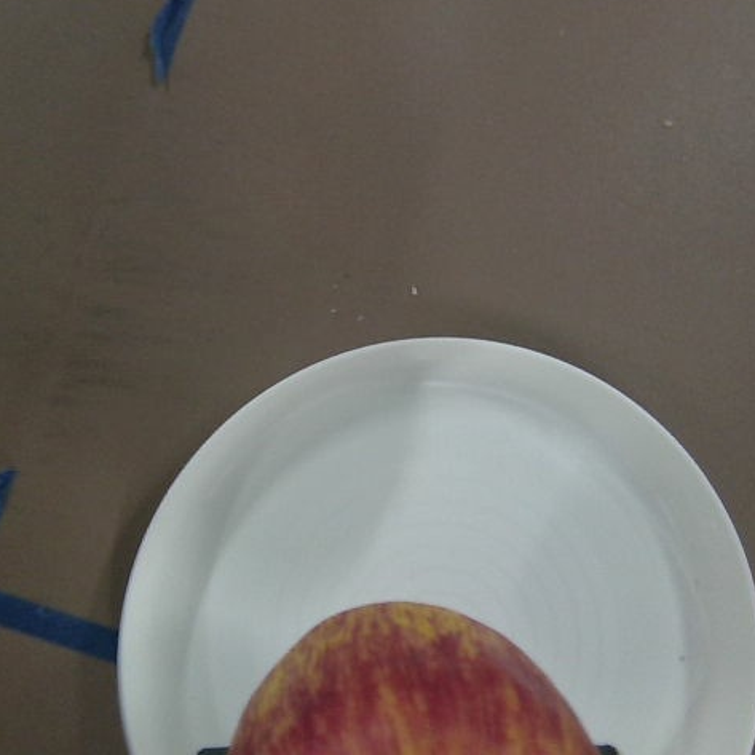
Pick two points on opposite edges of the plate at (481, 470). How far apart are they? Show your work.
Real span ~ 18.5 cm
Opposite edges: (141, 546), (741, 546)
Span in pixels = 741 - 141 = 600 px
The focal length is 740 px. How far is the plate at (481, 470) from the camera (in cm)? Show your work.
Distance from the camera = focal length * real span / span in pixels = 740 * 18.5 / 600 = 22.8 cm
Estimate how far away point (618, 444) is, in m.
0.233
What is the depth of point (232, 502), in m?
0.227
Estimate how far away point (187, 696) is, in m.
0.222
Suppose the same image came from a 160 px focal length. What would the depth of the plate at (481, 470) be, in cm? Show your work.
Distance from the camera = focal length * real span / span in pixels = 160 * 18.5 / 600 = 4.9 cm
